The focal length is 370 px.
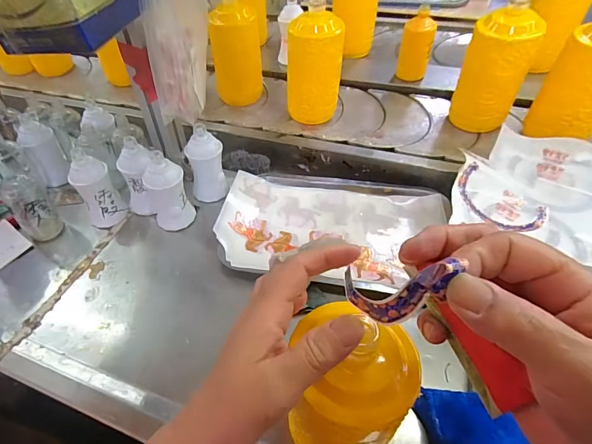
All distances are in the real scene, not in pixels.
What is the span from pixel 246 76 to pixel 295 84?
106 millimetres

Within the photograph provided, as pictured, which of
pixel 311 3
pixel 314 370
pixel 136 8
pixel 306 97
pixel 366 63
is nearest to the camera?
pixel 314 370

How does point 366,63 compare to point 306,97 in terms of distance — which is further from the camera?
point 366,63

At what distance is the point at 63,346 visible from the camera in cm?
40.2

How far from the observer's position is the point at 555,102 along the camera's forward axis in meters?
0.592

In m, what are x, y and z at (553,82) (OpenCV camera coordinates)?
(0.364, -0.198, 0.592)

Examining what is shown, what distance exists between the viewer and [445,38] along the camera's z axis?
2.983ft

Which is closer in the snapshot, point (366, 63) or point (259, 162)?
point (259, 162)

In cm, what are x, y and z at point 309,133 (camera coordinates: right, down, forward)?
(1.8, -15.2, 65.8)

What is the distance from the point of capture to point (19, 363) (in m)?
0.380

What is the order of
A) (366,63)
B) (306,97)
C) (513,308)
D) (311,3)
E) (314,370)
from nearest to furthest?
(513,308)
(314,370)
(311,3)
(306,97)
(366,63)

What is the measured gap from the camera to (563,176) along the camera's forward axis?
0.542 meters

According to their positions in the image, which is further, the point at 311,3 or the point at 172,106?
the point at 311,3

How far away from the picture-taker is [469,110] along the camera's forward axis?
648 mm

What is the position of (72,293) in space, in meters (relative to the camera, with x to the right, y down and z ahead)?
(-0.298, 0.095, 0.460)

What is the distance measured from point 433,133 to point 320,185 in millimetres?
217

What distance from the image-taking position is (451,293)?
0.174 meters

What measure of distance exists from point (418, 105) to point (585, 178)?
28.6cm

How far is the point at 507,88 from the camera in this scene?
1.979 ft

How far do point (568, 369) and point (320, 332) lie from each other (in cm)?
10.4

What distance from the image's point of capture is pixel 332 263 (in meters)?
0.236

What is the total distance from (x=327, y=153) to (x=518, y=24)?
11.94 inches

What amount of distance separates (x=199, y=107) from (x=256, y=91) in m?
0.240
